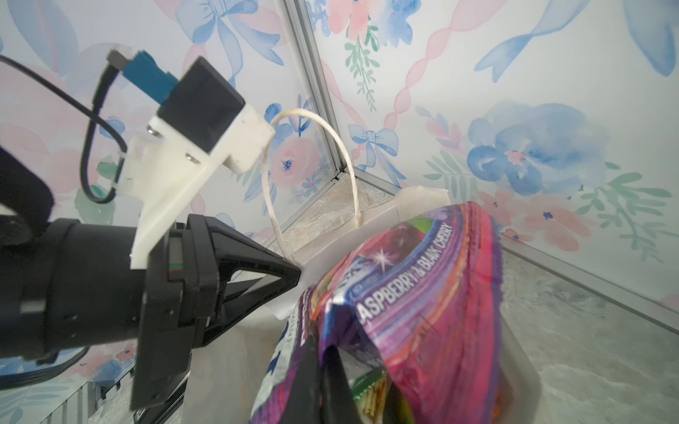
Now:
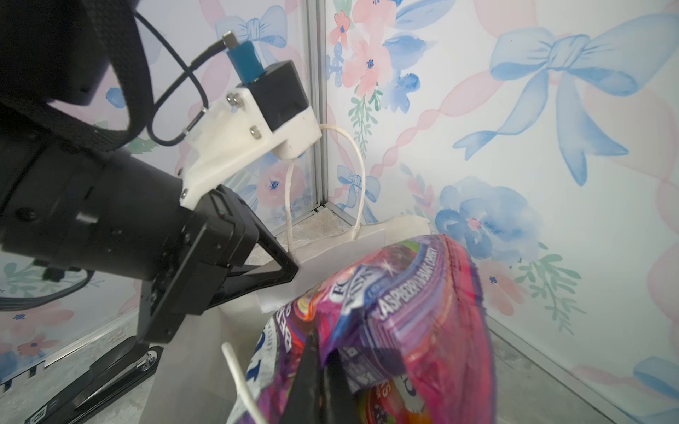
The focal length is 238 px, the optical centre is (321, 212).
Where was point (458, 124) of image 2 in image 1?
[478, 39]
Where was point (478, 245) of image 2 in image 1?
[524, 180]
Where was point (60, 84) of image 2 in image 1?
moved
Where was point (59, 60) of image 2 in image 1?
moved
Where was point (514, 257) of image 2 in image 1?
[573, 185]
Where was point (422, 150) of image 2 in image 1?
[437, 84]
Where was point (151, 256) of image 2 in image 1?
[134, 318]
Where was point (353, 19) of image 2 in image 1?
out of view
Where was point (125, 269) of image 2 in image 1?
[115, 335]
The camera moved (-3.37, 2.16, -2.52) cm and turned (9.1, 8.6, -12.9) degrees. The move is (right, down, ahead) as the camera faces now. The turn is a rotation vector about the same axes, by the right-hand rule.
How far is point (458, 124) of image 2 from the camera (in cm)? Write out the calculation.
Same point in image 1: (478, 39)
Lens distortion: small, but non-square pixels can throw off triangulation
Depth by eye ≈ 36.4 cm
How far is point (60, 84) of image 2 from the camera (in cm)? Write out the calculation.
Same point in image 1: it moved, so can't triangulate
Depth by eye ≈ 8.9 cm
